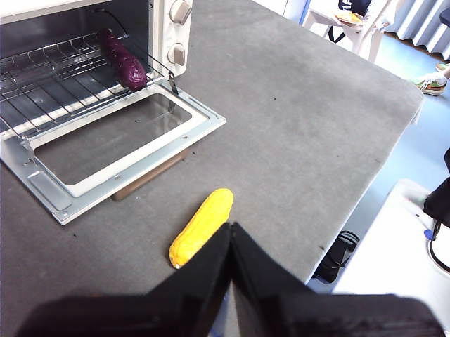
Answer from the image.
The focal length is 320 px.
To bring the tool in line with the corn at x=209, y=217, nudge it left.
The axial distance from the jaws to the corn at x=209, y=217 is 10.1 in.
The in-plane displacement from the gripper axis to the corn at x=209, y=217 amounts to 1.1 in to the left and 5.1 in down.
